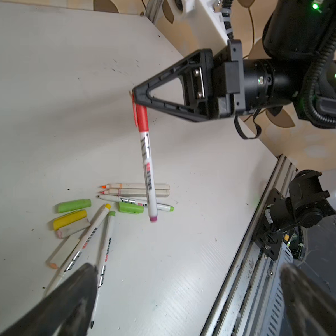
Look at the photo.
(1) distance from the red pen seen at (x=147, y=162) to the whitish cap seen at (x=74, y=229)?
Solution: 6.1 inches
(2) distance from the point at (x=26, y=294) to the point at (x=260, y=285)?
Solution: 14.6 inches
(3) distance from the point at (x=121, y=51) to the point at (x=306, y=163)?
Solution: 27.6 inches
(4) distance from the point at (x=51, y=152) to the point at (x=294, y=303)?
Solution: 14.0 inches
